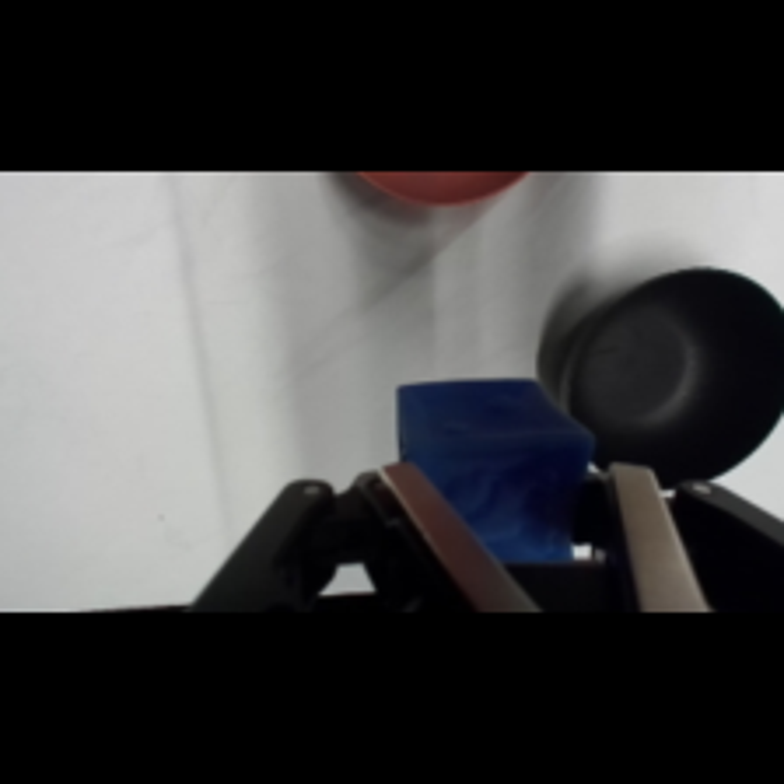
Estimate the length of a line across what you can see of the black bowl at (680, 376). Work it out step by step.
True size ≈ 16.9 cm
Edge pixels: (629, 295), (738, 462)
Apparent size = √((738 − 629)² + (462 − 295)²) = 199 px
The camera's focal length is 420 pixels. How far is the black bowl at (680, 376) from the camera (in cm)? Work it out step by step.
Distance from the camera = focal length × true size / apparent size = 420 × 16.9 / 199 = 35.7 cm
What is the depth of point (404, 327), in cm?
36.6
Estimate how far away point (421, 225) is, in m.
0.344
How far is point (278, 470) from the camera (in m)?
0.398
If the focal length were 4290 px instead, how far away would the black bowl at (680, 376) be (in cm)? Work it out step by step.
Distance from the camera = focal length × true size / apparent size = 4290 × 16.9 / 199 = 364.3 cm
